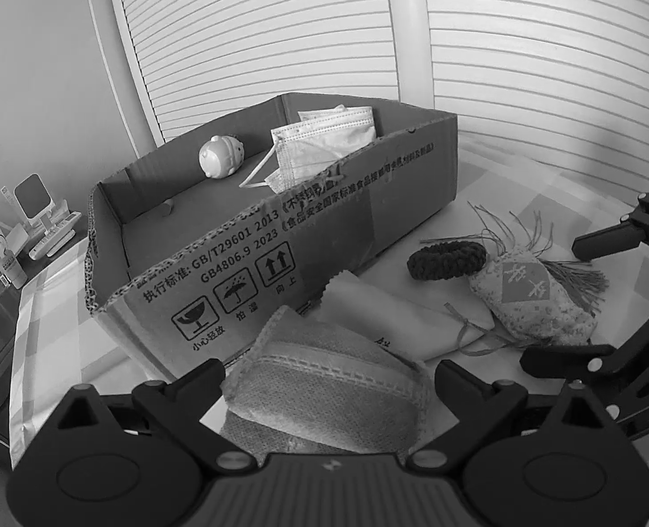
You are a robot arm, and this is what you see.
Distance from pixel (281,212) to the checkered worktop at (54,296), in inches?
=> 11.7
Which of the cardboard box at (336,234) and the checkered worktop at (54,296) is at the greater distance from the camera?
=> checkered worktop
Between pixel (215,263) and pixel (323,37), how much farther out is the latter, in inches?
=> 12.4
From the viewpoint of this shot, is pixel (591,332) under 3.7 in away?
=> no
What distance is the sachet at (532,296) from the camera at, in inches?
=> 6.0
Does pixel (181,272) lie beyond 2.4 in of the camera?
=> yes
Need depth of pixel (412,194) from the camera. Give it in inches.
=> 8.4
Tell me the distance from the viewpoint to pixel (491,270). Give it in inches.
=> 6.8
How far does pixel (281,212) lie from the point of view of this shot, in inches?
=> 6.1
